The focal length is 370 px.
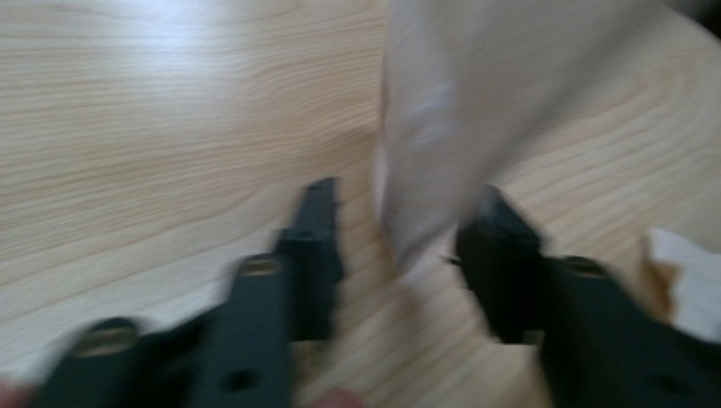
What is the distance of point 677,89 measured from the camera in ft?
0.919

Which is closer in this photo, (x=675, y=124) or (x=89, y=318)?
(x=89, y=318)

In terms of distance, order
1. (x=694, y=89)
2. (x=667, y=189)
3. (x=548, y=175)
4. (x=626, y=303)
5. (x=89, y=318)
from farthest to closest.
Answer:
(x=694, y=89), (x=667, y=189), (x=548, y=175), (x=89, y=318), (x=626, y=303)

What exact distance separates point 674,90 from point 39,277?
0.381m

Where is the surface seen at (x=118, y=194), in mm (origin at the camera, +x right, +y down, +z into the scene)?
(-68, -3, 102)

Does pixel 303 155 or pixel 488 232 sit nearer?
pixel 488 232

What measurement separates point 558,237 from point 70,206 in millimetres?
167

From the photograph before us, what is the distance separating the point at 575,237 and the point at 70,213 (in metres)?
0.177

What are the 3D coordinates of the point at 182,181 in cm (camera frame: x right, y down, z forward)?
(-5.4, -0.7, 11.1)

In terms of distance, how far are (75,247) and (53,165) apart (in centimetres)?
2.7

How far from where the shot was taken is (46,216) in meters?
0.094

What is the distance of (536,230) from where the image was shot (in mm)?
78

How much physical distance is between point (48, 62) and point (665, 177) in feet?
0.937

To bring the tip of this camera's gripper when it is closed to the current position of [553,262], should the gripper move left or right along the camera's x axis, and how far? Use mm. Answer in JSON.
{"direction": "right", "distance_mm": 28}

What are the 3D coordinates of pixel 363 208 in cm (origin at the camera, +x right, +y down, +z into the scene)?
(0.1, 0.1, 12.7)

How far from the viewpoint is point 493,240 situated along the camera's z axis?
0.250 feet

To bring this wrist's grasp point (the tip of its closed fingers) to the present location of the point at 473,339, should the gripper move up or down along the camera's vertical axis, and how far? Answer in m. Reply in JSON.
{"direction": "down", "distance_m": 0.035}

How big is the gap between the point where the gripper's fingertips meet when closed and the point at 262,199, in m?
0.041

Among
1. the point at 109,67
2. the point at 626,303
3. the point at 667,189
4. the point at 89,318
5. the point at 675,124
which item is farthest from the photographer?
the point at 675,124

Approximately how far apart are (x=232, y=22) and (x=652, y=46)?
13.67 inches

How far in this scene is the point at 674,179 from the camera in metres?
0.207

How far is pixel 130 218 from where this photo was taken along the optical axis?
100 mm

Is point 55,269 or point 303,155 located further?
point 303,155

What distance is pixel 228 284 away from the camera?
66 millimetres

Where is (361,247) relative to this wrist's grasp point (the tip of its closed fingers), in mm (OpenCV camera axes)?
(-9, 6, 5)

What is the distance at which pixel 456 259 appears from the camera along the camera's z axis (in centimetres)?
9.8

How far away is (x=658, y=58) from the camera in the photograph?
0.303 metres
